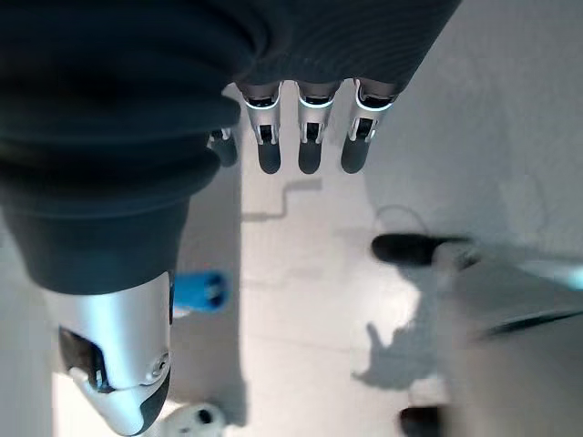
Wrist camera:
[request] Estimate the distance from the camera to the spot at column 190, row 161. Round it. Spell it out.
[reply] Seven centimetres.
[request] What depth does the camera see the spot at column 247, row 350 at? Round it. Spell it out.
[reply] Sixty-eight centimetres.
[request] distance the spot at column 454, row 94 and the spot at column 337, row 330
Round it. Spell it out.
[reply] Fifty-three centimetres.
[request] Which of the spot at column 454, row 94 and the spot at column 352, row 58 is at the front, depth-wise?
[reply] The spot at column 352, row 58.
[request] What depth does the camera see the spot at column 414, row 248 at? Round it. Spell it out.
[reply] Fifty-nine centimetres.
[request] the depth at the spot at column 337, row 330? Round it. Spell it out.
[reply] Sixty-four centimetres.
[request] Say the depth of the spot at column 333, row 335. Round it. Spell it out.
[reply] Sixty-four centimetres.
